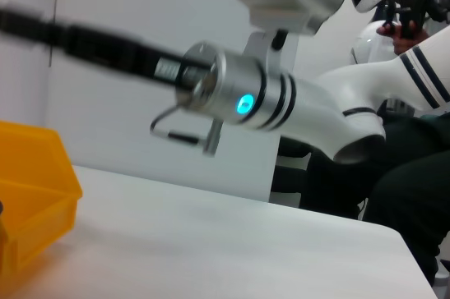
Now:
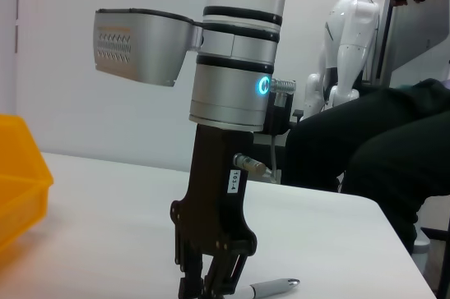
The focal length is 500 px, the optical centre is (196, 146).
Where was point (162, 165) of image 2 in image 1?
[185, 183]
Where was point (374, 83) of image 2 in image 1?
[399, 111]
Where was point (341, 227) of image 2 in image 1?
[363, 256]
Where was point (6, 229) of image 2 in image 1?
[36, 240]
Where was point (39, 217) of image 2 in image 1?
[67, 229]
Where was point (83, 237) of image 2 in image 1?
[107, 251]
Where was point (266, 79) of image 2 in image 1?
moved
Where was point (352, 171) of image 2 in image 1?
[375, 199]
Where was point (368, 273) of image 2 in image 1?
out of view
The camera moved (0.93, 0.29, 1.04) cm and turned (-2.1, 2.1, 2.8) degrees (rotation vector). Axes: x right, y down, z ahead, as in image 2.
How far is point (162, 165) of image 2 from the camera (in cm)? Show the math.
In image 1: (185, 183)
Lens distortion: small
Corrected for the turn = (185, 183) rotated by (2.1, -2.1, -2.8) degrees = (168, 166)
Shift in x = 168 - 162 = 6 px, too small to triangulate
Depth by eye ≈ 82.8 cm
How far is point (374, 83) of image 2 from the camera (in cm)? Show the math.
In image 1: (399, 111)
Lens distortion: small
Corrected for the turn = (399, 111) rotated by (2.1, -2.1, -2.8) degrees = (376, 84)
Shift in x = 376 - 374 = 2 px, too small to triangulate
Depth by eye ≈ 194.1 cm
